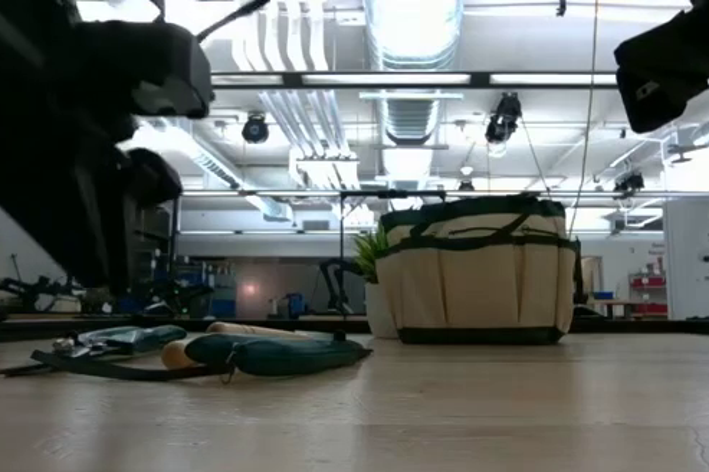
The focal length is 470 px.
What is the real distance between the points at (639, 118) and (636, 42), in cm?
12.0
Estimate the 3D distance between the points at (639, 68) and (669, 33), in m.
0.02
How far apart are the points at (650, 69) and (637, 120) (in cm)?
10.3
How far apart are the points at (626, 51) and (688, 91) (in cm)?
6.7
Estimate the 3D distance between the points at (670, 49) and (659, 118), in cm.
9.0
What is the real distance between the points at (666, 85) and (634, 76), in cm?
9.6
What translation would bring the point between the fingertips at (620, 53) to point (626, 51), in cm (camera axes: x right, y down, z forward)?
0.1, 0.0, -0.5
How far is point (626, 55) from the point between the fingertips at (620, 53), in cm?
0.6
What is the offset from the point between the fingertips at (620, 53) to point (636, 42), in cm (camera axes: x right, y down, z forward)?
0.8, -0.5, -0.5
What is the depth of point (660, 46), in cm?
29.5
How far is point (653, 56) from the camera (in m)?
0.29
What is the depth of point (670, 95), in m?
0.35
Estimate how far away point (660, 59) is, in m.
0.30
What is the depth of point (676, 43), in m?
0.29
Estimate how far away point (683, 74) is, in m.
0.32
